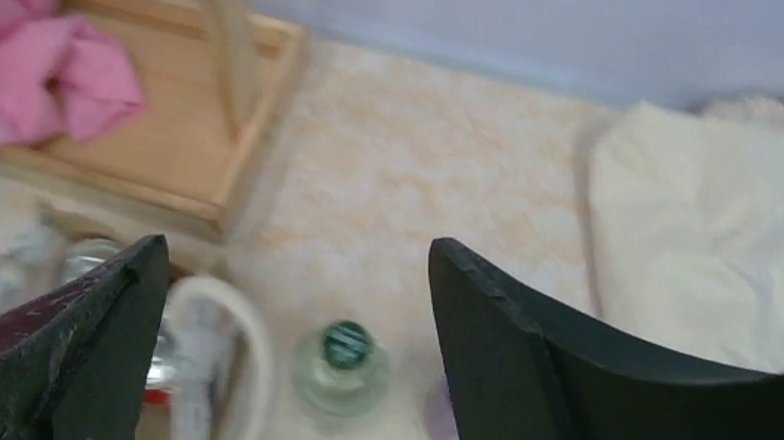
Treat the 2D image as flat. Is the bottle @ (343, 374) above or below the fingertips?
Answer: below
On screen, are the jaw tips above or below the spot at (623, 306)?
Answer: above
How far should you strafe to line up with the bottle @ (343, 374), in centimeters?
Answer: right: 2.0 centimeters
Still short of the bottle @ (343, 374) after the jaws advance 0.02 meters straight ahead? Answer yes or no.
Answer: yes
